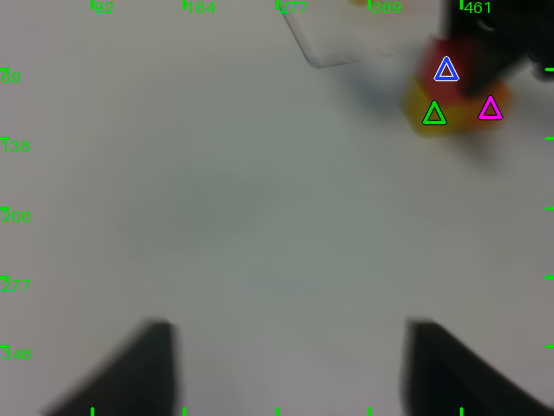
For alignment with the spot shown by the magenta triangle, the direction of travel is right.
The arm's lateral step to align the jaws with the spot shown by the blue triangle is 13.1 cm right.
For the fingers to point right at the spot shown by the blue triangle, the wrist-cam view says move up.
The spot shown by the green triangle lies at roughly 45.5 cm from the camera.
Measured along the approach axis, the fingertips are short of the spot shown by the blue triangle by 33.5 cm.
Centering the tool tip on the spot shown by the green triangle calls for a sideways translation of 13.0 cm right.
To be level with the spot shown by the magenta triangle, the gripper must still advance 35.5 cm.
